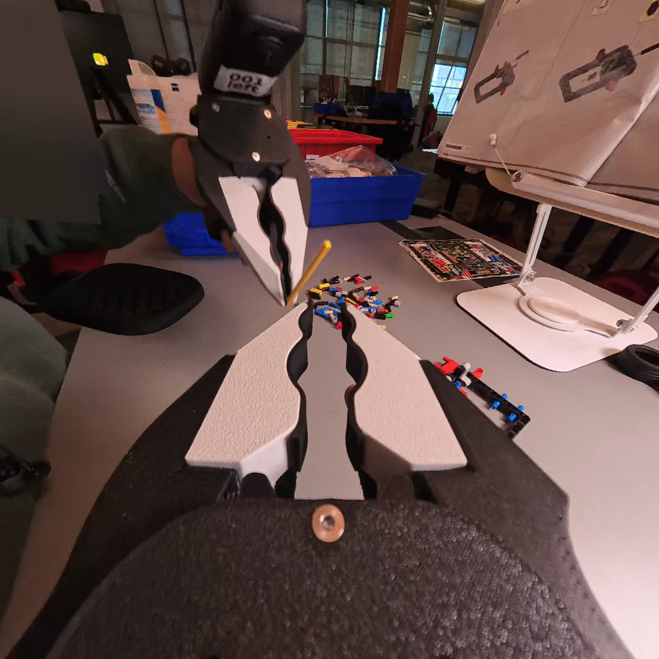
1. What is the true 3D distance from the point at (447, 322) to the point at (566, 448) (centimetres)? A rough figure will do. Reply in plain English.
A straight line from the point at (447, 322) to the point at (566, 448) would be 18 centimeters long.
2. Camera distance of the point at (447, 322) (centimetres)? A rough figure will do. Reply in plain English.
From the look of it, the point at (447, 322) is 37 centimeters from the camera.
3. Find the depth of the point at (367, 277). In centimetres, please. A rough figure will do. Reply in plain English.
The point at (367, 277) appears at a camera distance of 45 centimeters.
4. Work out how far the point at (151, 365) is from the camera's viewpoint. In centimetres, please. A rough figure will do. Reply in plain English.
The range from the camera to the point at (151, 365) is 29 centimeters.
5. What's the as-the-crow-flies distance from the point at (423, 315) to the point at (427, 89) (centimetres)? A rough figure will do. Reply in plain English.
distance from the point at (423, 315) to the point at (427, 89) is roughly 632 centimeters
6. Which of the point at (427, 89) and the point at (566, 448) is at the greater distance from the camera? Reply in plain English.
Checking the point at (427, 89) against the point at (566, 448), the farther from the camera turns out to be the point at (427, 89).
7. Estimate the distance between the camera and the point at (645, 37). In centimetres, please. A rough figure will do. Reply in plain English.
The camera sees the point at (645, 37) at a depth of 25 centimeters.
